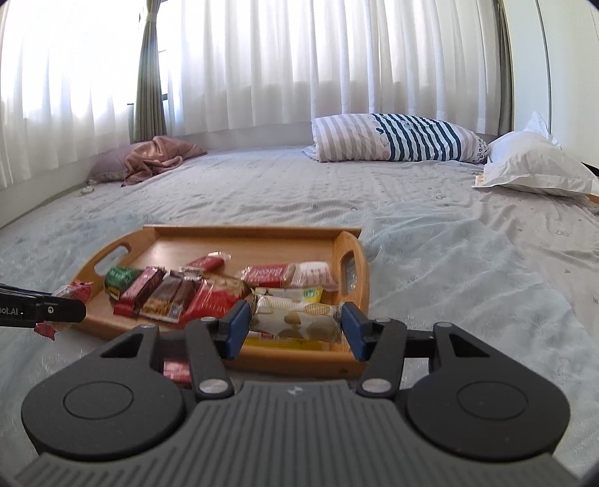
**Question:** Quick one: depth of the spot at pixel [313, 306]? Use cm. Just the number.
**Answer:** 14.4

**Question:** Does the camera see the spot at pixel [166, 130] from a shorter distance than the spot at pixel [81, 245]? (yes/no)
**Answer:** No.

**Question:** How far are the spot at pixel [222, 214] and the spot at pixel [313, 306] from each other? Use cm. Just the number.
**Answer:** 44.7

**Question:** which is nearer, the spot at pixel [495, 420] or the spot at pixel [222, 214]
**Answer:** spot at pixel [495, 420]

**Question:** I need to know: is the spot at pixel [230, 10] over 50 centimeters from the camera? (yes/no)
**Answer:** Yes.

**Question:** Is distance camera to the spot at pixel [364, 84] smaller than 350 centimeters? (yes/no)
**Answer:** Yes.

